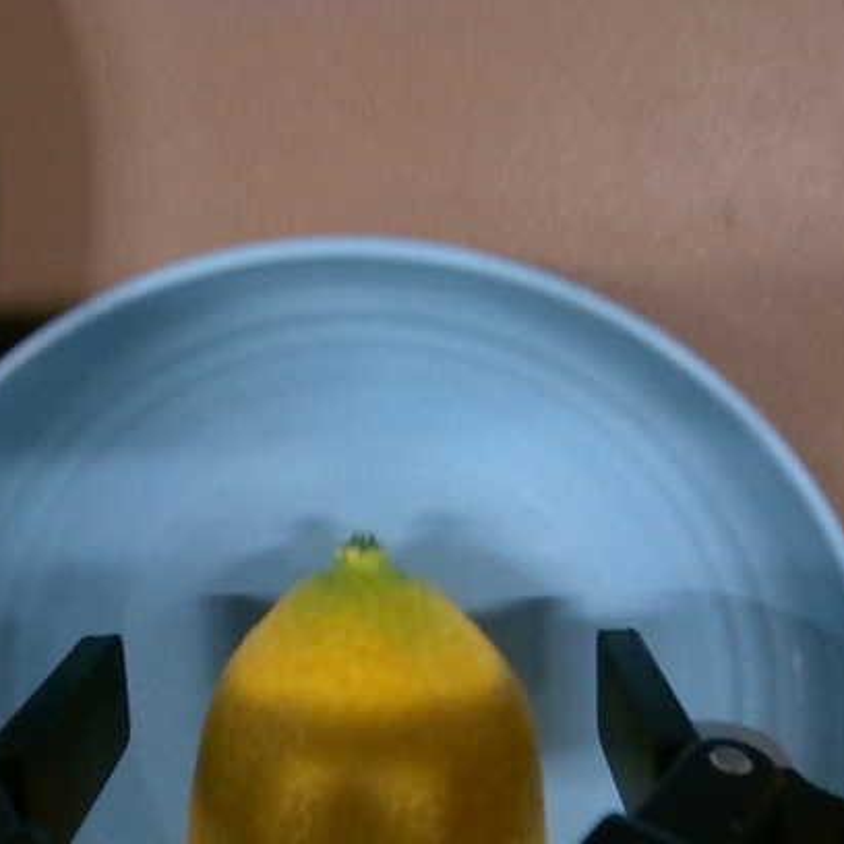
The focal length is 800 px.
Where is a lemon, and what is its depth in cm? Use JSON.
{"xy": [367, 700], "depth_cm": 12.0}
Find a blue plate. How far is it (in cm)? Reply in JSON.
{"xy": [371, 387], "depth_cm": 15.7}
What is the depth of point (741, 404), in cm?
13.6
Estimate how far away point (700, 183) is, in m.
0.16
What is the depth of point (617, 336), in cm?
13.9
